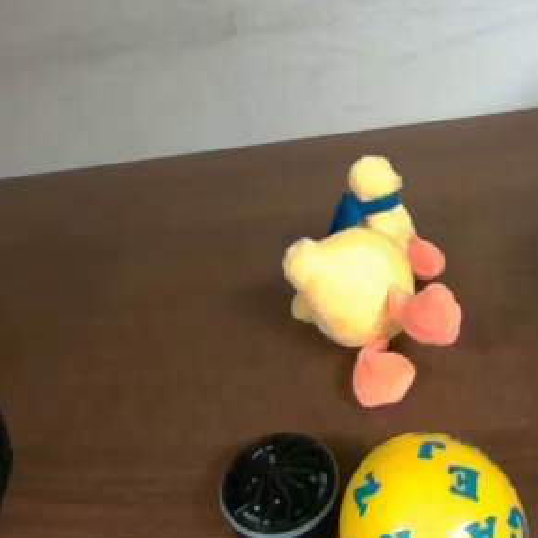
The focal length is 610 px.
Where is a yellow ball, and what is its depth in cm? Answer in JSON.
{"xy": [428, 495], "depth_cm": 20.9}
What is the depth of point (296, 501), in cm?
24.6
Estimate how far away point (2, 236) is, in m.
0.57
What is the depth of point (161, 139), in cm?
66.2
